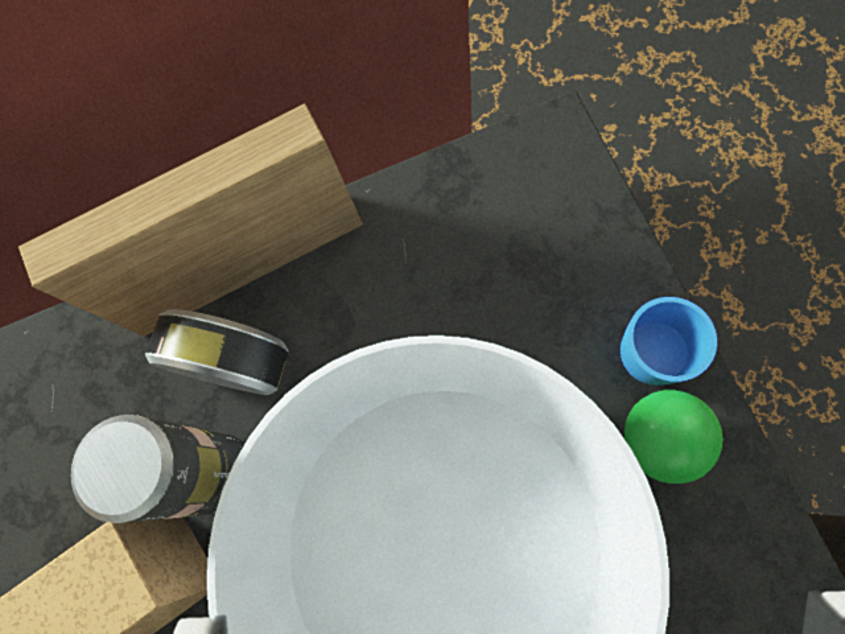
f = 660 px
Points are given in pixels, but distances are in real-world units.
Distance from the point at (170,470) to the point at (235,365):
8 centimetres
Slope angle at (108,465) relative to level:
0 deg
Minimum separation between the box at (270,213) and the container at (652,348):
20 centimetres
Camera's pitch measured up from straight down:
15 deg
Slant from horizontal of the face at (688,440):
9 deg
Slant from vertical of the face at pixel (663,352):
90 deg
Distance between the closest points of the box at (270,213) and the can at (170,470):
9 centimetres
